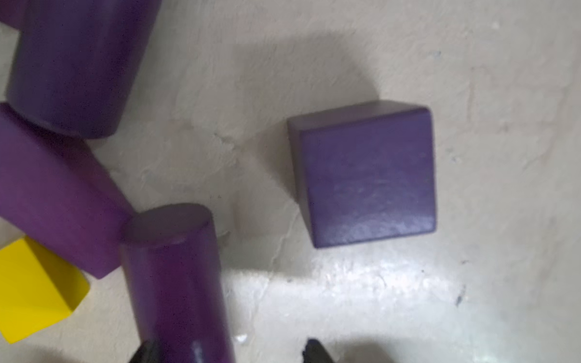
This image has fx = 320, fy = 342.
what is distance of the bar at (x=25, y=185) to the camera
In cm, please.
8.3 centimetres
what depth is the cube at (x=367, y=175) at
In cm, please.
8.2 centimetres
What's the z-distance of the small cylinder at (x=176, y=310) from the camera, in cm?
9.0 centimetres
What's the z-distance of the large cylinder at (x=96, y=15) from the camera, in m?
0.068 metres
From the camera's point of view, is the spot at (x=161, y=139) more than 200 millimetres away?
no
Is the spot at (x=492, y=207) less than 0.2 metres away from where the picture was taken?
yes
